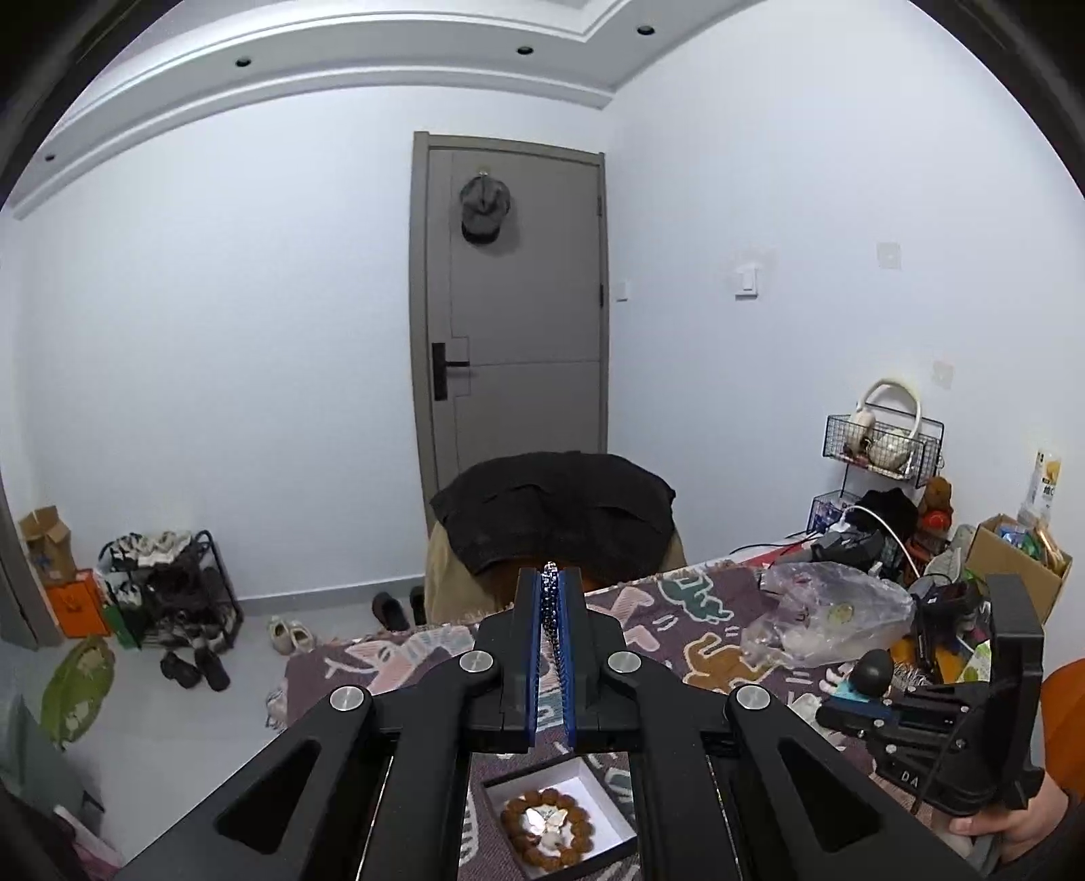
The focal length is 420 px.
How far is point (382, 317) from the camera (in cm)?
146.7
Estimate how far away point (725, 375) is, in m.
1.220
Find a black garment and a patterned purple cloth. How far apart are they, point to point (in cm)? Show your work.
Black garment: at (597, 512), depth ≈ 80.6 cm
Patterned purple cloth: at (683, 619), depth ≈ 59.6 cm
Offset in the image plane ≈ 18.9 cm
Depth offset = 80.6 - 59.6 = 21.0 cm
Total distance = √(offset in the image plane² + depth offset²) = √(18.9² + 21.0²) = 28.3 cm
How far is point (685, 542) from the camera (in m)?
1.531
